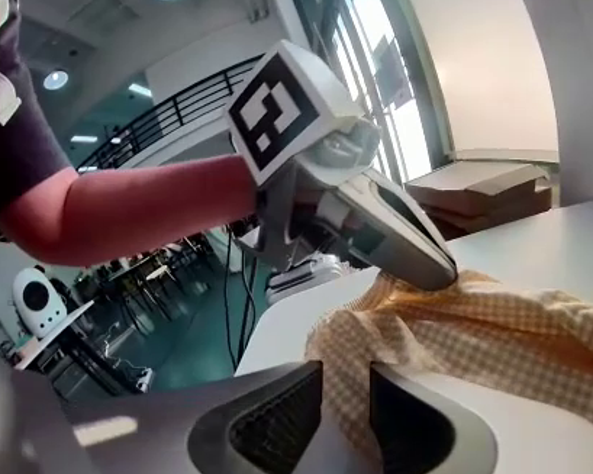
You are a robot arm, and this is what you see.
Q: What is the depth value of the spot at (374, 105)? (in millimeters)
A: It's about 1771 mm away.
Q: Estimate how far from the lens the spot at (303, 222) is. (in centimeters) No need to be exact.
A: The depth is 15 cm.
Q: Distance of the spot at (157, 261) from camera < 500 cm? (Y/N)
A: Y
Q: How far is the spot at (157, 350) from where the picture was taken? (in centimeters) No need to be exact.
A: Estimated at 212 cm.
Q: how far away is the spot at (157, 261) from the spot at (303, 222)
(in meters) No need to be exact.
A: Around 3.89 m.
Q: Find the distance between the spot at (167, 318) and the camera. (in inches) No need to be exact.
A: I'd say 106 in.
